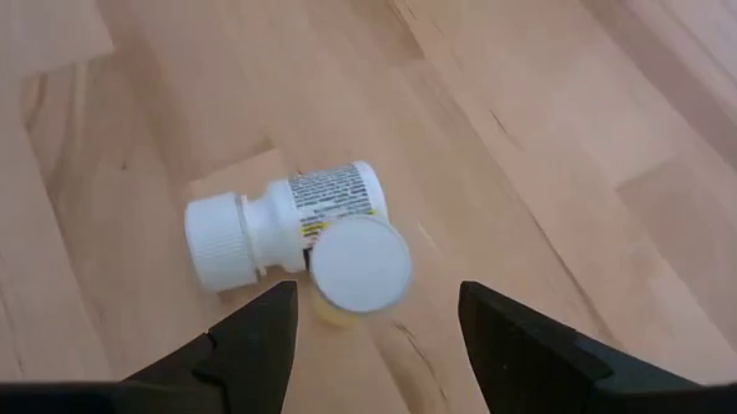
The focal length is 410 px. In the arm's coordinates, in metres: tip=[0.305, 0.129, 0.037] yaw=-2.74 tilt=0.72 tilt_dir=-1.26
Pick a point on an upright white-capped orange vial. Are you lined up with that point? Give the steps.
Upright white-capped orange vial: pixel (358, 264)
Going straight down, the gripper lands at: (383, 294)
Error right in the picture ≈ -0.008 m
Error up in the picture ≈ 0.005 m
Picture right, in the arm's axes = (cos(yaw), sin(yaw)) = (cos(-2.74), sin(-2.74)) = (-0.920, -0.391)
Picture up, in the arm's axes = (-sin(yaw), cos(yaw)) = (0.391, -0.920)
Move = error right × picture right + error up × picture up = -0.008 × (-0.920, -0.391) + 0.005 × (0.391, -0.920) = (0.009, -0.001) m
New position = tip + move = (0.305, 0.129) + (0.009, -0.001) = (0.314, 0.128) m
Length of the move = √(0.009² + (-0.001)²) = 0.009 m
Lined up (within 0.02 m)? 0.009 < 0.02, so yes
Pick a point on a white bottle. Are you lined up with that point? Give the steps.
White bottle: pixel (281, 223)
Going straight down, the gripper lands at: (383, 294)
Error right in the picture ≈ -0.030 m
Error up in the picture ≈ 0.028 m
Picture right, in the arm's axes = (cos(yaw), sin(yaw)) = (cos(-2.74), sin(-2.74)) = (-0.920, -0.391)
Picture up, in the arm's axes = (-sin(yaw), cos(yaw)) = (0.391, -0.920)
Move = error right × picture right + error up × picture up = -0.030 × (-0.920, -0.391) + 0.028 × (0.391, -0.920) = (0.039, -0.014) m
New position = tip + move = (0.305, 0.129) + (0.039, -0.014) = (0.344, 0.115) m
Length of the move = √(0.039² + (-0.014)²) = 0.041 m
Lined up (within 0.02 m)? 0.041 ≥ 0.02, so no
